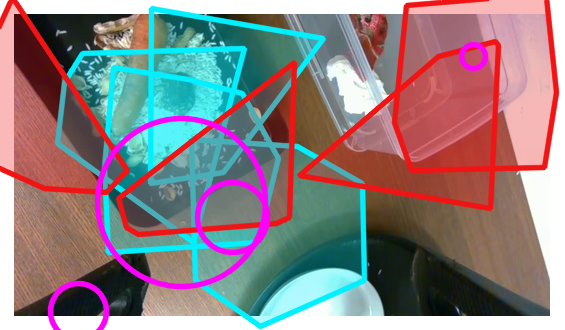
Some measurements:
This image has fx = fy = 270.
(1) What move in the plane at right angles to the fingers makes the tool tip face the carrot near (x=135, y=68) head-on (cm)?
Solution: left by 14.1cm, then up by 4.2cm
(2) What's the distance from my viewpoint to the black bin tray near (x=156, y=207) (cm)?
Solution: ~29.9cm
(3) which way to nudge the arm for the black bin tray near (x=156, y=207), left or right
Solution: left
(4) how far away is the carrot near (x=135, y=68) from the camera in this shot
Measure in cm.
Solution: ~25.9cm
